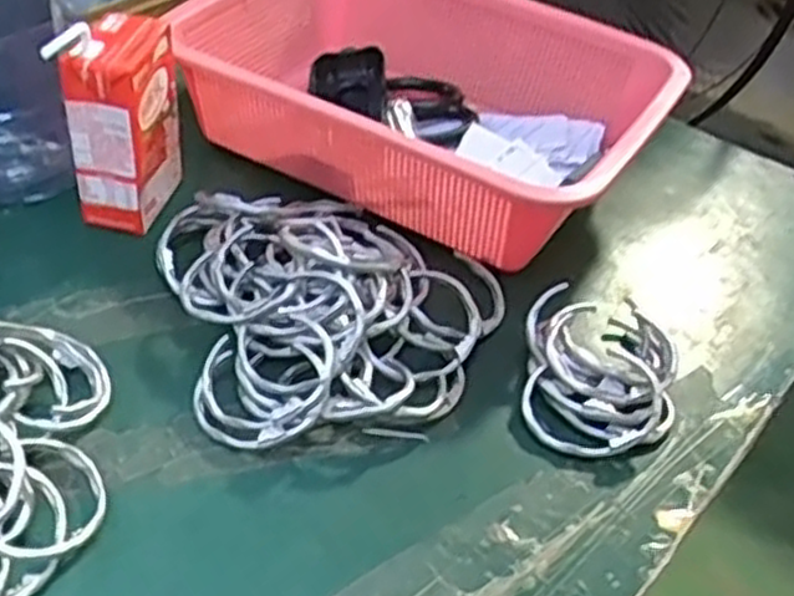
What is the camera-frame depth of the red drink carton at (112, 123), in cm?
53.3
